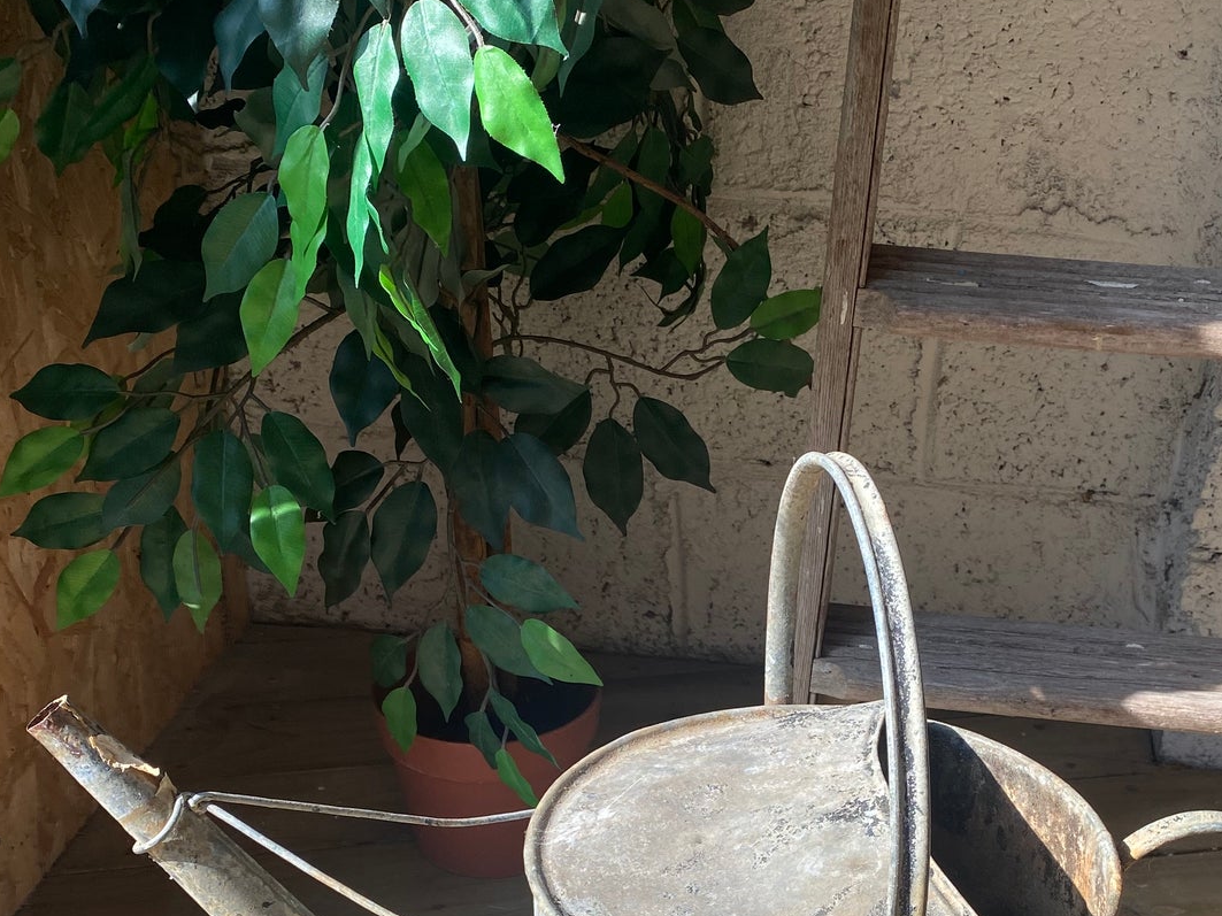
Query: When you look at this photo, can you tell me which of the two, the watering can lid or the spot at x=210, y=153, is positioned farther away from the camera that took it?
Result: The spot at x=210, y=153 is farther.
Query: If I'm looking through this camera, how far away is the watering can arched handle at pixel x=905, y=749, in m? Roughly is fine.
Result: Estimated at 0.9 m.
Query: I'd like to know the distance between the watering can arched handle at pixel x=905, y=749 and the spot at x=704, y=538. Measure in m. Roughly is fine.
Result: Somewhere around 0.8 m.
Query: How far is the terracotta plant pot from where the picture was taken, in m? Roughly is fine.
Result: That's 1.5 m.
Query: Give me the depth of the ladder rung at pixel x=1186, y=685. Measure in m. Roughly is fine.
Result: Its depth is about 1.4 m.
